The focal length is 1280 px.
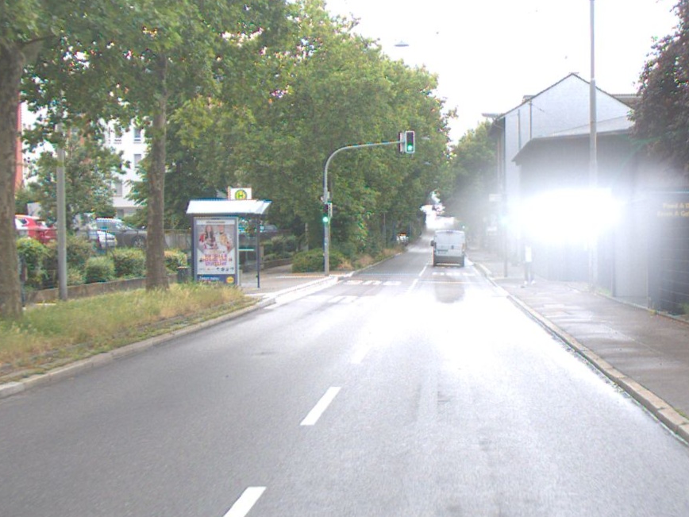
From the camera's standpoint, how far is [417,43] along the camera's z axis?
37.5 meters

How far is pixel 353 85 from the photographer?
64.2 m

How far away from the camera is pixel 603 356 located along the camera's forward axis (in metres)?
17.4

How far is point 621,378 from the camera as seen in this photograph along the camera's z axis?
14.7m

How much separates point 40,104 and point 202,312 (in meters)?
5.41

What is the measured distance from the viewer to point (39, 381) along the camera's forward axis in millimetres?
14483

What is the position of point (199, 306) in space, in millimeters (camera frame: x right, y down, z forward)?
(-2975, 962, 26989)

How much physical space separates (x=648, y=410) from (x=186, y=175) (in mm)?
61691

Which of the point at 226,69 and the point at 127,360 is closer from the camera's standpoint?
the point at 127,360

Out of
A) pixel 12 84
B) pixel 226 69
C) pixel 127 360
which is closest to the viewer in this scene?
pixel 127 360

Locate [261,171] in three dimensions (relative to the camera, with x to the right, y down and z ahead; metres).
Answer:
(-4.17, -4.25, 66.01)

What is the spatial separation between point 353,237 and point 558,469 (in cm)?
6392

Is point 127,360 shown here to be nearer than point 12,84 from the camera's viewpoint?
Yes

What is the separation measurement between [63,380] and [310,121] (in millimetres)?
55593

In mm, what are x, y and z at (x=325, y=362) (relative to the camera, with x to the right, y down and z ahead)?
(-248, 1332, 17398)

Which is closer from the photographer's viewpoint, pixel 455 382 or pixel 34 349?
pixel 455 382

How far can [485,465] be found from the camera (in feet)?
29.6

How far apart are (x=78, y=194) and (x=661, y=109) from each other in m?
27.1

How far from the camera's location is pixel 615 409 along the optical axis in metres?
12.2

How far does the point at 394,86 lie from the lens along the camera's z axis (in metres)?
72.9

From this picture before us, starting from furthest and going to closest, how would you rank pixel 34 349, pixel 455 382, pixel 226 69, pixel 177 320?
pixel 226 69 → pixel 177 320 → pixel 34 349 → pixel 455 382

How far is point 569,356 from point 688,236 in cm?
655

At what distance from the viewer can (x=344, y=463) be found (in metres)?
9.33
